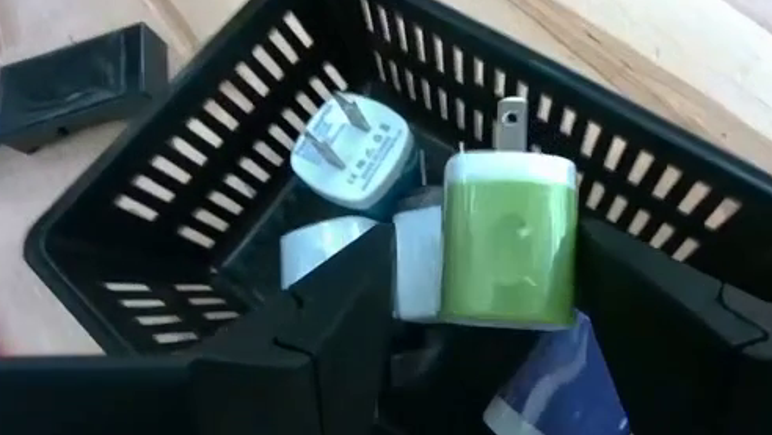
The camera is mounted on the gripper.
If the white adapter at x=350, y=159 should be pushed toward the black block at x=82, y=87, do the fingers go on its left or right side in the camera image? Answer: right
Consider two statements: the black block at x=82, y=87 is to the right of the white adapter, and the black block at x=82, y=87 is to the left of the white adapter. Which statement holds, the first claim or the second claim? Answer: the second claim
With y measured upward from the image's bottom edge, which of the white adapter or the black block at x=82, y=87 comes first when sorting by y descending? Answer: the black block
